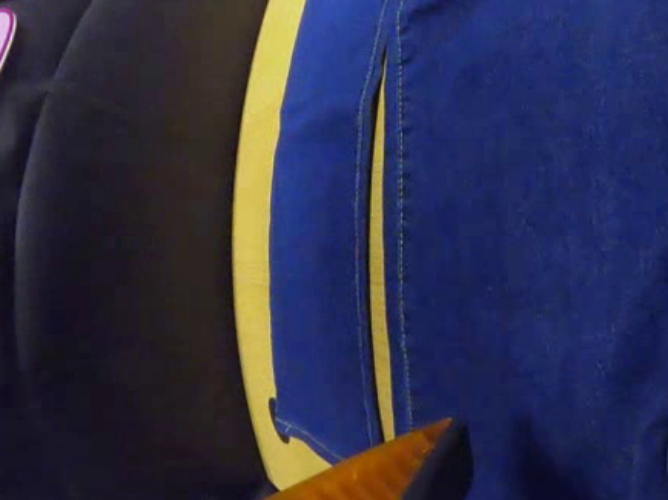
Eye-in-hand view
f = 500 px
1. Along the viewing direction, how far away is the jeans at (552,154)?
roughly 6.4 inches
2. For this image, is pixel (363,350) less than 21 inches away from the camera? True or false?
true
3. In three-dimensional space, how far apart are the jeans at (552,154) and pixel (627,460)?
roughly 5.2 inches
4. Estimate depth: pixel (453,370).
roughly 8.4 inches
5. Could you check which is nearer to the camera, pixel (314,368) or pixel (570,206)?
pixel (570,206)
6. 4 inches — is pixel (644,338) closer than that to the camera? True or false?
false
